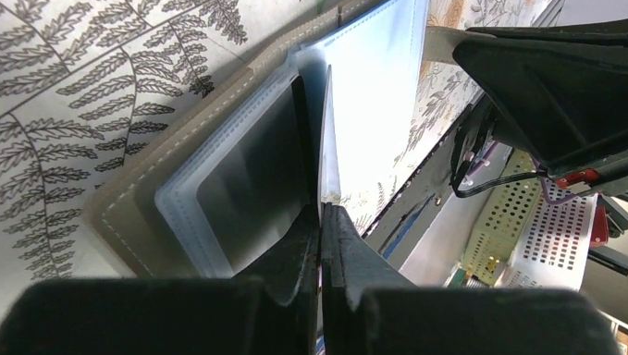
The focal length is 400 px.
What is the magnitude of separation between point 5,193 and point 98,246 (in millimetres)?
28

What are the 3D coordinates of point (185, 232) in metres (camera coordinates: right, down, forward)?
(-0.036, 0.015, 0.113)

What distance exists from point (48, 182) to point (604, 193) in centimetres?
22.6

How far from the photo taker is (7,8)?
7.0 centimetres

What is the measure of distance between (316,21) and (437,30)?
0.089 meters

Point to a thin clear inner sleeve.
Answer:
(327,136)

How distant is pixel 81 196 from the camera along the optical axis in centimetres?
9.6

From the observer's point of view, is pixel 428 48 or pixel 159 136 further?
pixel 428 48

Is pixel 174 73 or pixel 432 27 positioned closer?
pixel 174 73

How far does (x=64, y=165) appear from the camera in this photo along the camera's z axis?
89 mm

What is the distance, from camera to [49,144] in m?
0.085

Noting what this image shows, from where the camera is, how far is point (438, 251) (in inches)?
22.12

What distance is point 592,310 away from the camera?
0.105ft

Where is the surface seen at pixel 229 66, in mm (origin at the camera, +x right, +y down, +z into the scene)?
(-24, -32, 115)

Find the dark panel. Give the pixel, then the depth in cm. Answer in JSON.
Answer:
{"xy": [244, 178], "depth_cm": 12.7}

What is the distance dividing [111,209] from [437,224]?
412 mm

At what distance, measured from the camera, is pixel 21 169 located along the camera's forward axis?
0.271 ft

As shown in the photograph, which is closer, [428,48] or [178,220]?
[178,220]

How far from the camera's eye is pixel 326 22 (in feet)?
0.458
